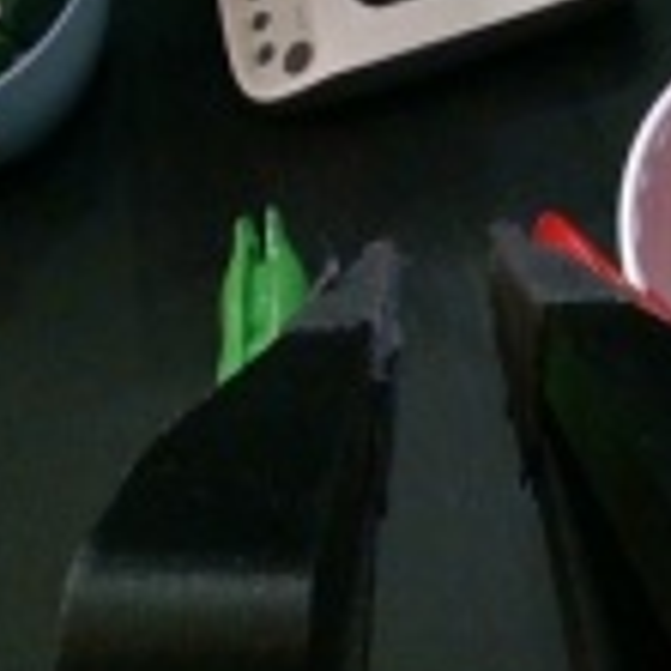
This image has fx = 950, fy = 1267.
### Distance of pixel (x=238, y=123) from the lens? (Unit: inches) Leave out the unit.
17.9

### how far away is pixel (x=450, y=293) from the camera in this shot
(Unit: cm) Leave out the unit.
40.0

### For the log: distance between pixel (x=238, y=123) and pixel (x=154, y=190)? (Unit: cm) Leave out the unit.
4.6

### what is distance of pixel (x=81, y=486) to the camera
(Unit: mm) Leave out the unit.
395

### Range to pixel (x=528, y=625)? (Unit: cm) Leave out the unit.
34.3

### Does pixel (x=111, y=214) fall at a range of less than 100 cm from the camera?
Yes.

